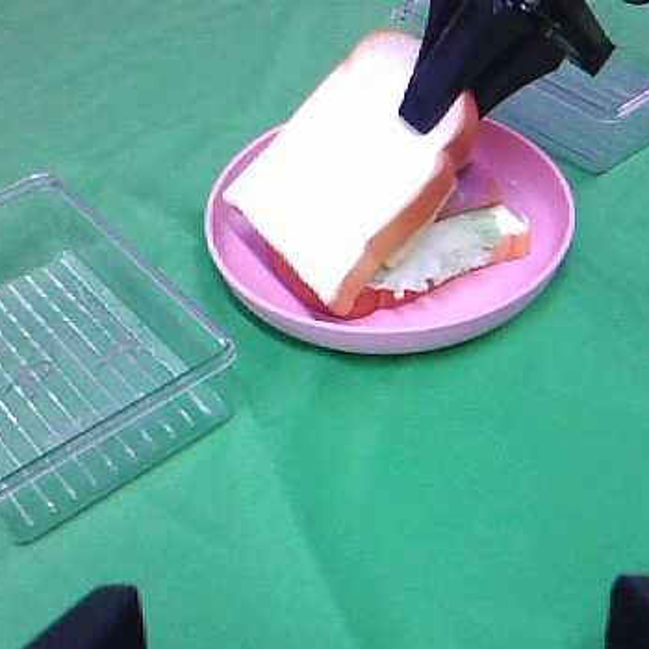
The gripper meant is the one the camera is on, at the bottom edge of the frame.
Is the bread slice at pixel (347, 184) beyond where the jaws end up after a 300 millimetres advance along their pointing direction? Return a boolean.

true

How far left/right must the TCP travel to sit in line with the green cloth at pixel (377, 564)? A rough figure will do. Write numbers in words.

right: six millimetres

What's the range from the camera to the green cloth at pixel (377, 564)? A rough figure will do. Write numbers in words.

four hundred seven millimetres

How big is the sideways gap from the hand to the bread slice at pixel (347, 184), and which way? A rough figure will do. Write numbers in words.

left: seven millimetres

